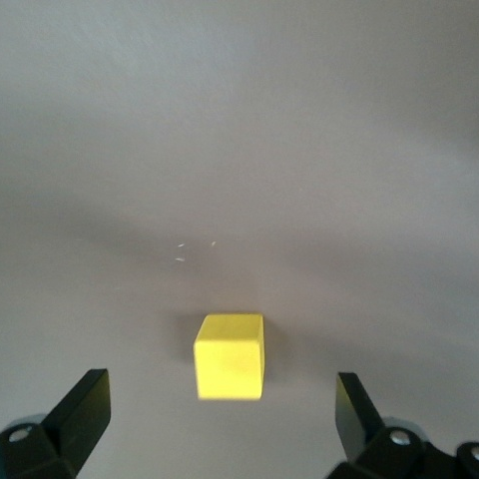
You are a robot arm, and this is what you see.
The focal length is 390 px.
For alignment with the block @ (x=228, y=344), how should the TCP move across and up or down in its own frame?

0.2 inches to the left and 1.2 inches down

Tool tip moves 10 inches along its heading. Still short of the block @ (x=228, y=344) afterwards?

No

